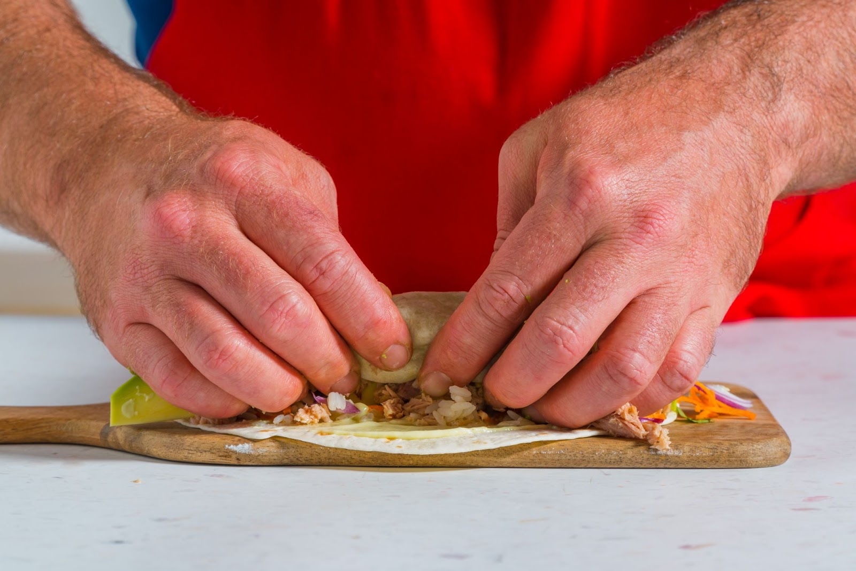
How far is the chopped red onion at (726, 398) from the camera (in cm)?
70.8
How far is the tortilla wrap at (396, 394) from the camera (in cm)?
66.8
